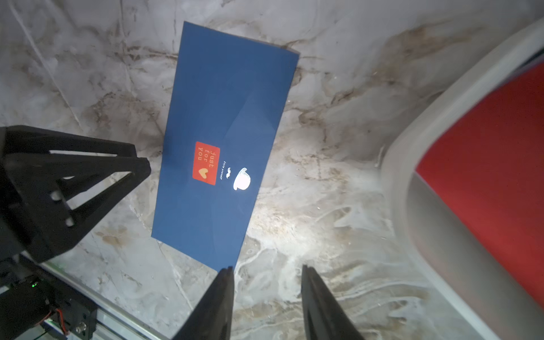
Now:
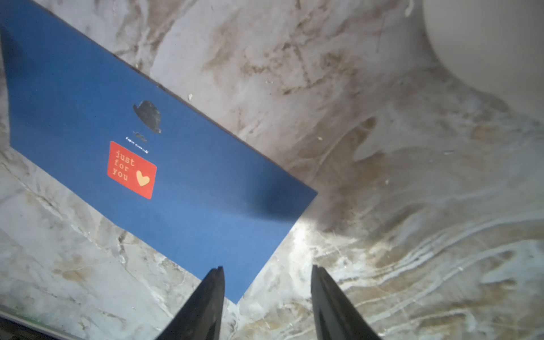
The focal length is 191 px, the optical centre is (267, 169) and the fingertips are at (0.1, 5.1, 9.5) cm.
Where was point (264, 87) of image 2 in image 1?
[295, 171]
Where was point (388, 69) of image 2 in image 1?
[361, 187]
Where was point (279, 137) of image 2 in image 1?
[295, 199]
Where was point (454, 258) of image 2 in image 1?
[376, 297]
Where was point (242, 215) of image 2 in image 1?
[259, 237]
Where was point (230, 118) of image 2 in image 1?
[270, 179]
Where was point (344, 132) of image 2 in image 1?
[332, 209]
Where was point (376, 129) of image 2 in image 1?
[349, 213]
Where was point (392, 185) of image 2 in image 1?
[351, 246]
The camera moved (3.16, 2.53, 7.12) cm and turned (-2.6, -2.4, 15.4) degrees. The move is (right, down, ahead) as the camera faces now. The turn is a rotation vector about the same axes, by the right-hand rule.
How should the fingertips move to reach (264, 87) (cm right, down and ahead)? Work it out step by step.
Match in image 1: (295, 171)
Lens distortion: small, but non-square pixels can throw off triangulation
Depth by eye ≈ 9.7 cm
Right of the camera ≈ -0.2 cm
Down from the camera ≈ -3.9 cm
From the fingertips = (right, down, depth) - fingertips = (-0.2, -3.9, 9.7) - (0.1, 5.1, 9.5) = (-0.3, -9.0, 0.2) cm
Between the fingers? no
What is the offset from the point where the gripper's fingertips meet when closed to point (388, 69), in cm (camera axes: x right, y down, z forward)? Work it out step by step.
Match in image 1: (361, 187)
Lens distortion: small, but non-square pixels can throw off triangulation
Depth by eye ≈ 8.3 cm
Right of the camera ≈ 5.2 cm
Down from the camera ≈ -4.1 cm
From the fingertips = (right, down, depth) - fingertips = (5.2, -4.1, 8.3) - (0.1, 5.1, 9.5) = (5.1, -9.2, -1.2) cm
Between the fingers? no
